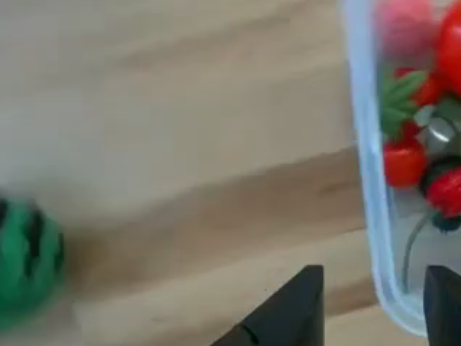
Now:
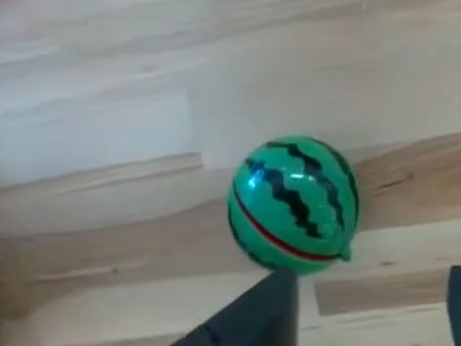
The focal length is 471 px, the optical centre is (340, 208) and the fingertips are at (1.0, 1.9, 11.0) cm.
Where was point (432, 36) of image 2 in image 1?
[167, 92]
